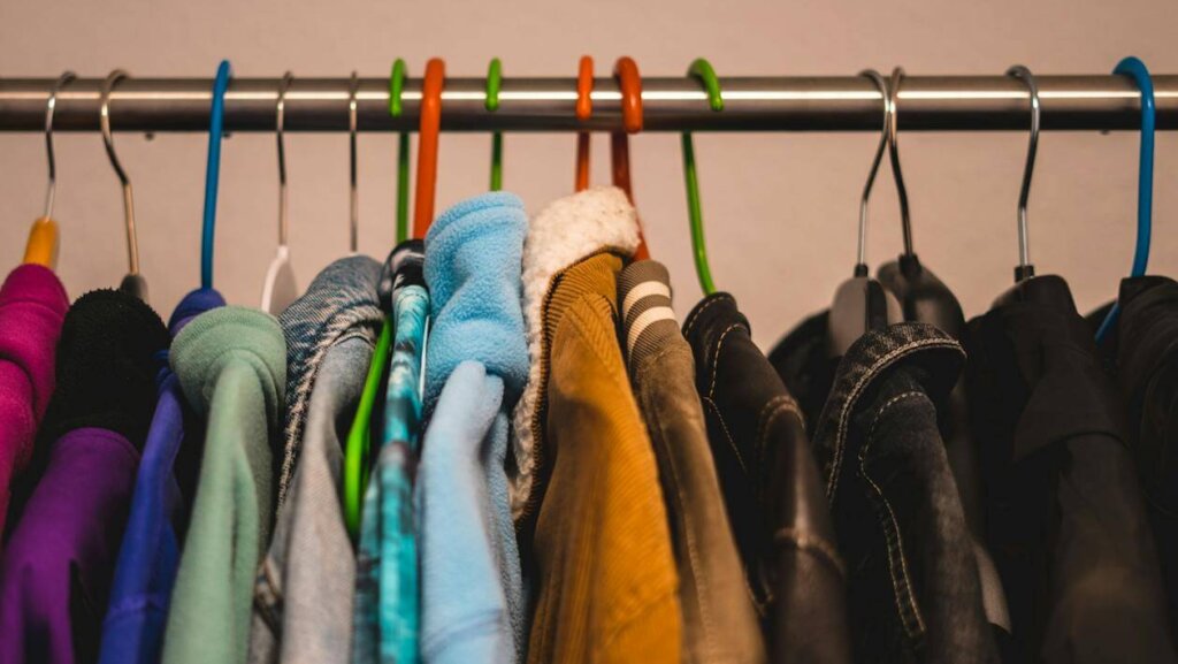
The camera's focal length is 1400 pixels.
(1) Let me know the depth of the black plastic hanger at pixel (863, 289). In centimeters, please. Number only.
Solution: 68.2
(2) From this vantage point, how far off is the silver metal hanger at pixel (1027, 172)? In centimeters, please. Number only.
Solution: 69.0
